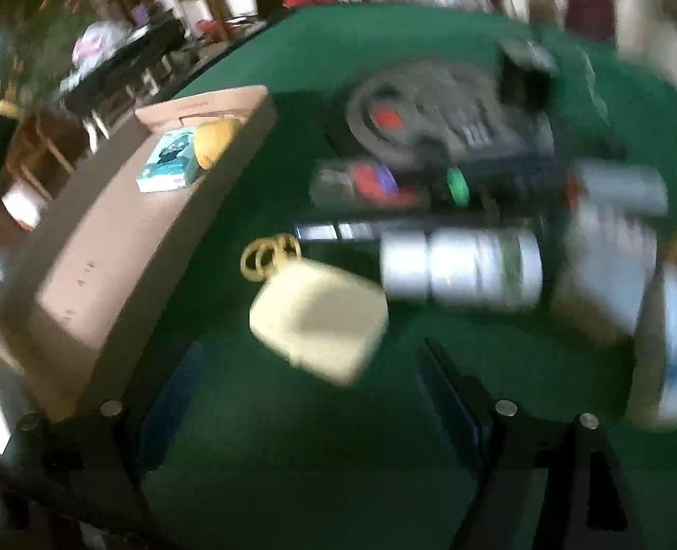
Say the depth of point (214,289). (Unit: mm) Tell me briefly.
In camera coordinates, point (214,289) has a depth of 183 mm.

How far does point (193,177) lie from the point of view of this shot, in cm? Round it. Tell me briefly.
From the viewpoint of this photo, point (193,177) is 23 cm away.

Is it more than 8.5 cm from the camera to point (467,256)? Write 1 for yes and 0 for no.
1

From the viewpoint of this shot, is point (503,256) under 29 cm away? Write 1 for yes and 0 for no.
1

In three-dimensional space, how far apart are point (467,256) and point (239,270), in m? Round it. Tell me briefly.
Point (239,270) lies at a distance from point (467,256) of about 0.13 m.

